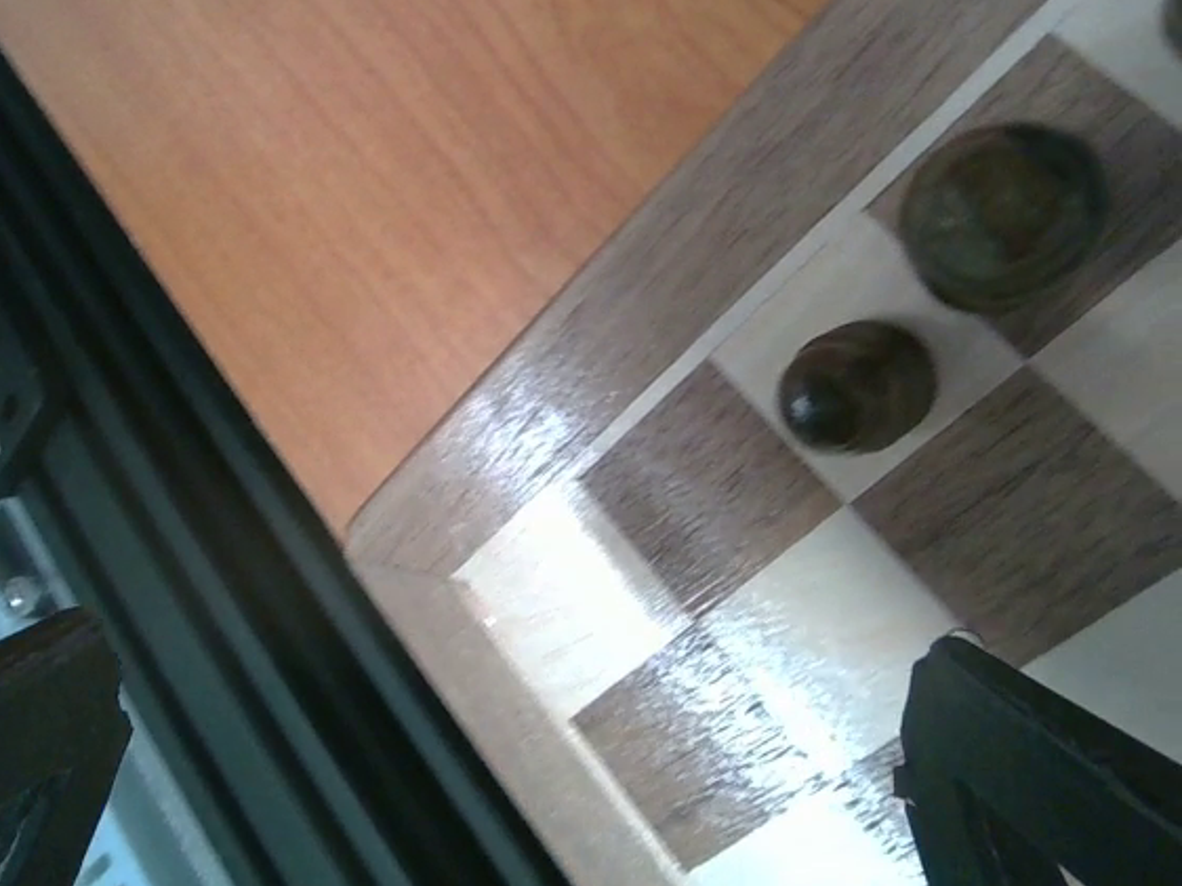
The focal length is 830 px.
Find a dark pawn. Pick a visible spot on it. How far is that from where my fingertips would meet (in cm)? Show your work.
Where the fingertips would meet: pixel (518, 674), depth ≈ 9.5 cm
Dark pawn: pixel (1006, 205), depth ≈ 6.4 cm
Forward = object depth − fingertip depth = 6.4 − 9.5 = -3.1 cm
Right of the fingertips ≈ 3.8 cm
Down from the fingertips ≈ -4.8 cm
Distance = √(forward² + right² + down²) = √((-3.1)² + 3.8² + (-4.8)²) = 6.9 cm
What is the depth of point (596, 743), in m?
0.141
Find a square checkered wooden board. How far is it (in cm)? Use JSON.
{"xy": [722, 602], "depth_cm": 13.0}
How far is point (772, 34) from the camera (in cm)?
14.5
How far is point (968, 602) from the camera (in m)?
0.113
